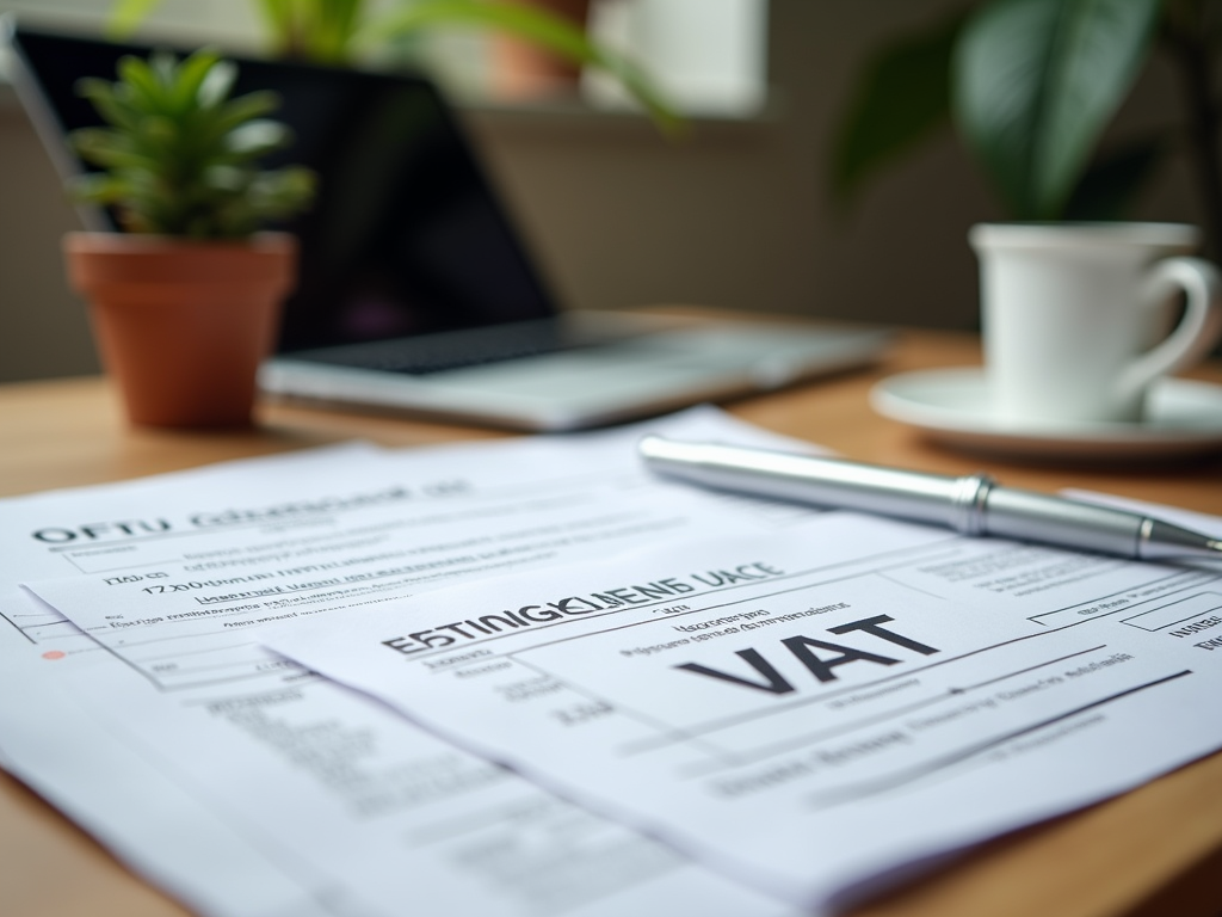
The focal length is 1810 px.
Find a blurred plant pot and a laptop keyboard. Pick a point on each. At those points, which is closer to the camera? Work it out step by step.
Blurred plant pot: pixel (184, 318), depth ≈ 63.6 cm
Laptop keyboard: pixel (452, 348), depth ≈ 74.9 cm
Compare the depths: 63.6 < 74.9
Closer: blurred plant pot
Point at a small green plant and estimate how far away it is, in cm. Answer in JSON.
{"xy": [186, 149], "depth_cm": 63.0}
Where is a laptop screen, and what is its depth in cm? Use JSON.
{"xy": [366, 201], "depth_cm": 78.8}
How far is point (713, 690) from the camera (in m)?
0.430
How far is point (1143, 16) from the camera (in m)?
0.883
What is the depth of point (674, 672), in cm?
43.8
